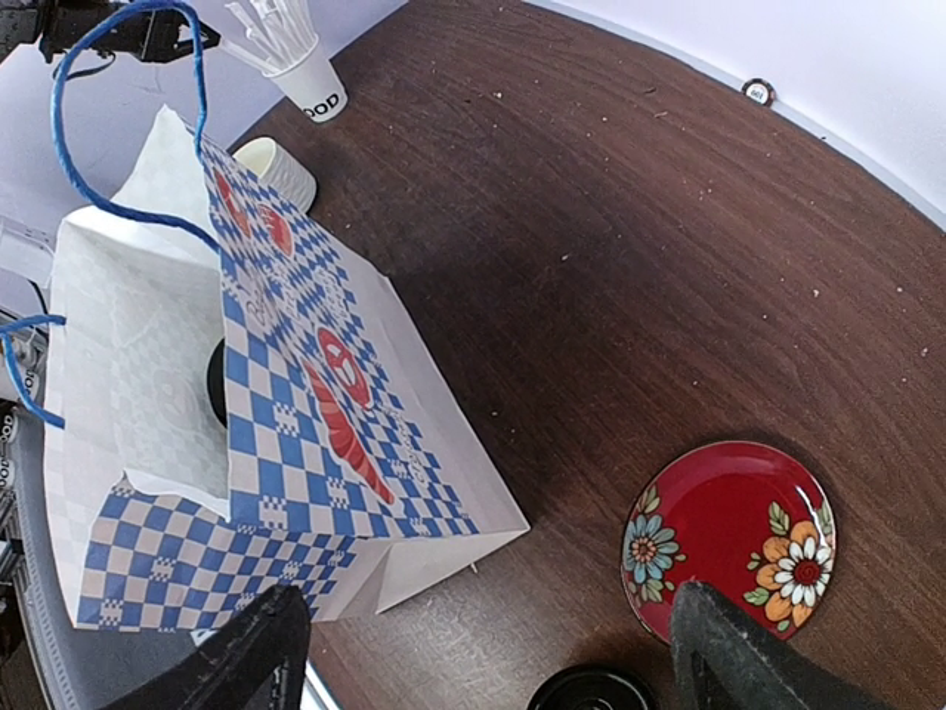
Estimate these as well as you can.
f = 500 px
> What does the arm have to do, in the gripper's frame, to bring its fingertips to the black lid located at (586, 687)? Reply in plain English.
I'd say 69 millimetres to the right, 230 millimetres down and 103 millimetres forward.
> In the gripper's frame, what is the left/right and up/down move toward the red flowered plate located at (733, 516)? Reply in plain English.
The alignment correction needed for the red flowered plate located at (733, 516) in the tool frame is 178 millimetres to the right and 146 millimetres down.
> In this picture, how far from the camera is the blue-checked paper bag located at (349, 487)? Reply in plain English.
Roughly 190 millimetres from the viewpoint.
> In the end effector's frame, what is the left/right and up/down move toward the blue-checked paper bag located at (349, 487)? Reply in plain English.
The in-plane displacement from the gripper axis to the blue-checked paper bag located at (349, 487) amounts to 54 millimetres to the left and 38 millimetres down.
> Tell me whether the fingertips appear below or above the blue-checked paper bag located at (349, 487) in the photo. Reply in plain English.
In the photo, the fingertips are below the blue-checked paper bag located at (349, 487).
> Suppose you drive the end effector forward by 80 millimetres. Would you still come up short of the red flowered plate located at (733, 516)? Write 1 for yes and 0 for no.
1
